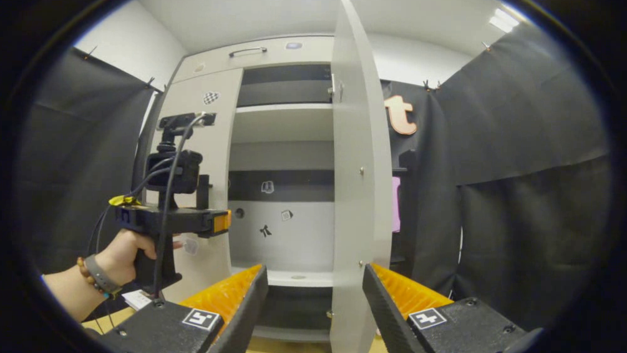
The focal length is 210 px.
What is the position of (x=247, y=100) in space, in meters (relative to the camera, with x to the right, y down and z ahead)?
(-0.103, -0.136, 0.282)

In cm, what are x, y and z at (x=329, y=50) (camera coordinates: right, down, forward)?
(1.9, -16.5, 18.8)

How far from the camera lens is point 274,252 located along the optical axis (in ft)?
0.928

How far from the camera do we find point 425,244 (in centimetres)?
35.5

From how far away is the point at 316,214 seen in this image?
0.292 meters

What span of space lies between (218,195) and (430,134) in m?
0.454

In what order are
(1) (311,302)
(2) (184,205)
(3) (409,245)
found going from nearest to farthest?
1. (2) (184,205)
2. (1) (311,302)
3. (3) (409,245)

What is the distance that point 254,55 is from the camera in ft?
0.608

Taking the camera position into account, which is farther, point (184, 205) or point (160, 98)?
point (160, 98)

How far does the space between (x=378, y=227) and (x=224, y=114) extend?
17.3cm

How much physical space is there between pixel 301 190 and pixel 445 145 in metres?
0.359

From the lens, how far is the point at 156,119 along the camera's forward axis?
0.553ft

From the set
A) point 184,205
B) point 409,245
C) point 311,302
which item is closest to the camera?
point 184,205

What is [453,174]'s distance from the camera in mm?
374

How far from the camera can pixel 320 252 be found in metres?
0.280

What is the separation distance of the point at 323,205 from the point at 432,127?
34.5cm

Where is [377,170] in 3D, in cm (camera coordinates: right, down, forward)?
(2.6, -0.3, 7.9)

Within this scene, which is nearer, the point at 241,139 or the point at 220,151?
the point at 220,151

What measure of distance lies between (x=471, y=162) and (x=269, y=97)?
420 millimetres

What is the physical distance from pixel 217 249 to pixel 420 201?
384 mm

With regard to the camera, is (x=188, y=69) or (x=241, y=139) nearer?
(x=188, y=69)

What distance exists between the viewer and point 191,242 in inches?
5.98

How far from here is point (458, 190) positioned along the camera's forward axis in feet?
1.192
